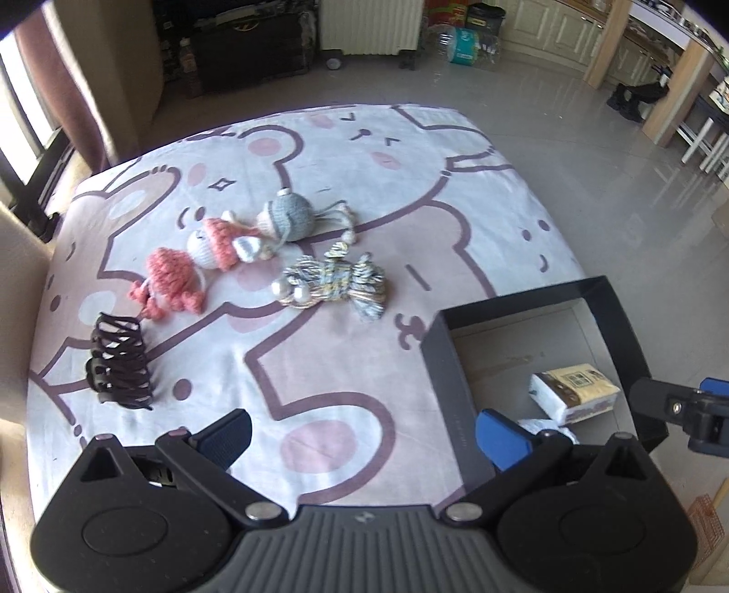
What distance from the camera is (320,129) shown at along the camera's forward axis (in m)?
0.433

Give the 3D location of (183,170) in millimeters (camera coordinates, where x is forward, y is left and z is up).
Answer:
(389, 252, 227)

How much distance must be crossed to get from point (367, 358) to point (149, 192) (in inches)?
15.00

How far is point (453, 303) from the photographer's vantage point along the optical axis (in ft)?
1.040

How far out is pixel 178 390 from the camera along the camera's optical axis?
267 millimetres

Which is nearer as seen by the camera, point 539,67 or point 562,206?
point 562,206

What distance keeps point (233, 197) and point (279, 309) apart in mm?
176

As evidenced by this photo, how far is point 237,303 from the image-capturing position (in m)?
0.304

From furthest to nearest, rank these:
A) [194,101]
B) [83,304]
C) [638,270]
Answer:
1. [194,101]
2. [638,270]
3. [83,304]

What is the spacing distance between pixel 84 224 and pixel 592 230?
0.989 metres

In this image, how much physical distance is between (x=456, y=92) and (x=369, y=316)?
1.002 metres

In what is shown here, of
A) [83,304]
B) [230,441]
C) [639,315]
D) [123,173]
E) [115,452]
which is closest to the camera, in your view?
[115,452]

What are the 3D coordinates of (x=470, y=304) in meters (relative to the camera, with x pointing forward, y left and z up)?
(0.242, -0.080, 0.020)

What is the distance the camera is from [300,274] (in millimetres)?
286

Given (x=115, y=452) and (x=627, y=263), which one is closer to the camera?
(x=115, y=452)

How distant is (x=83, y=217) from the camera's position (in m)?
0.361

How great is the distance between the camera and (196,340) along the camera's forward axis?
0.287 metres

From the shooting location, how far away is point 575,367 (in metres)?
0.274

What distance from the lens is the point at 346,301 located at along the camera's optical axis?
0.311 metres

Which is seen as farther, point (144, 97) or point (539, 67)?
point (539, 67)

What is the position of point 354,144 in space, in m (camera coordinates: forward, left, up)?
(0.424, 0.012, 0.262)

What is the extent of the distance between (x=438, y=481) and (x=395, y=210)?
0.283m

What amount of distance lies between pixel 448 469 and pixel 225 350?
21.6cm
